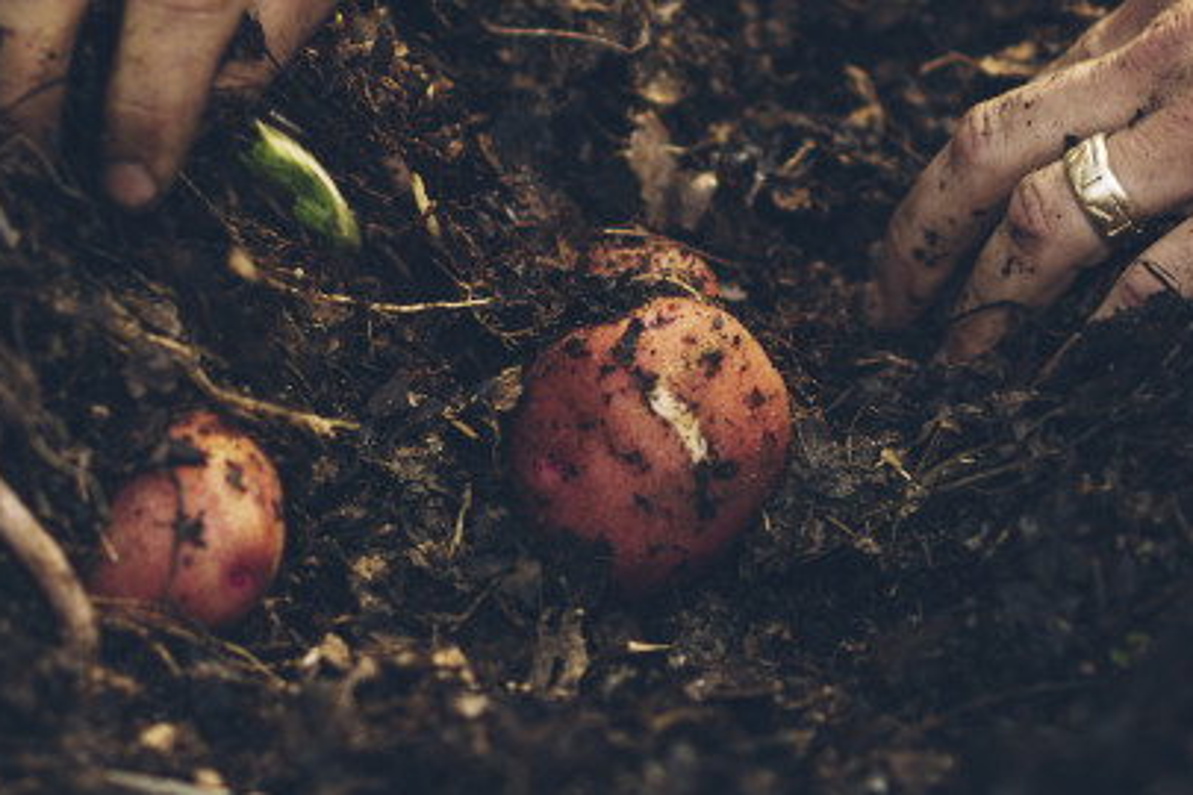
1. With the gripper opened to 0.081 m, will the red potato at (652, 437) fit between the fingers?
Yes
